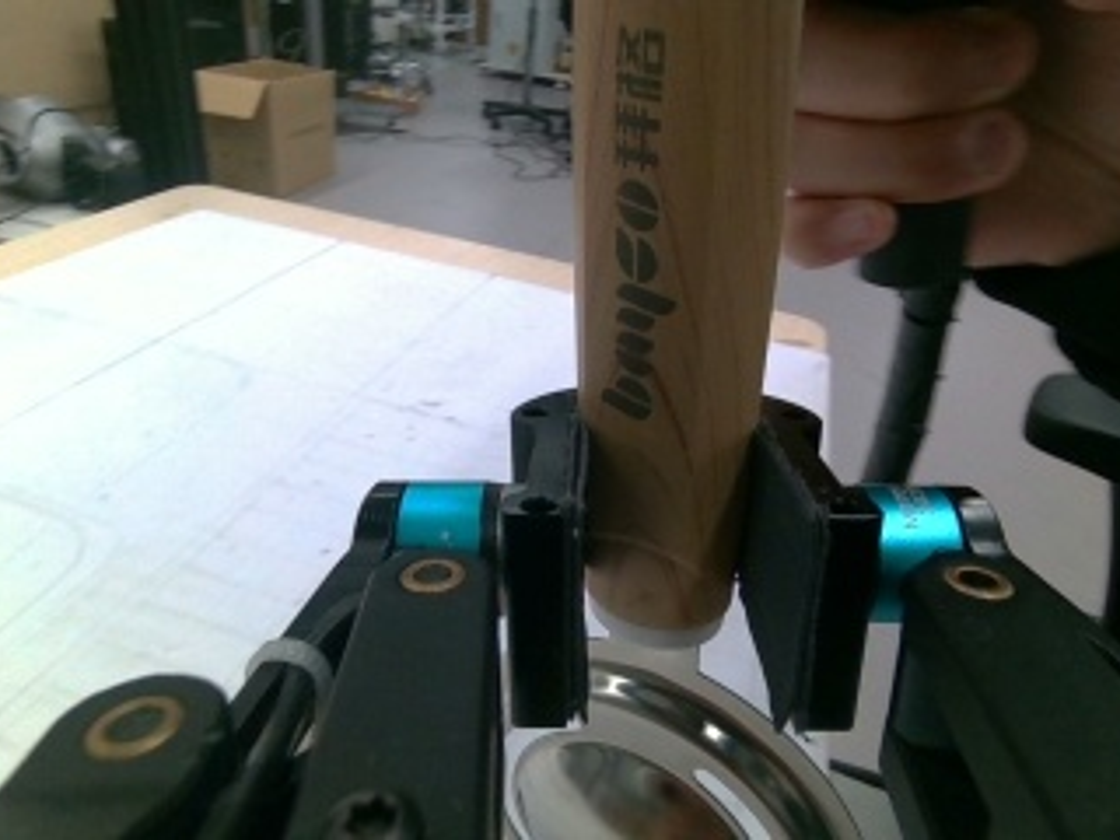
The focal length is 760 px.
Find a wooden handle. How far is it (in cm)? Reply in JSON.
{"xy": [684, 75], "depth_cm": 7.5}
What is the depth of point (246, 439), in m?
0.357
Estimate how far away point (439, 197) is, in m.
2.700
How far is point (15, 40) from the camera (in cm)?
240.6
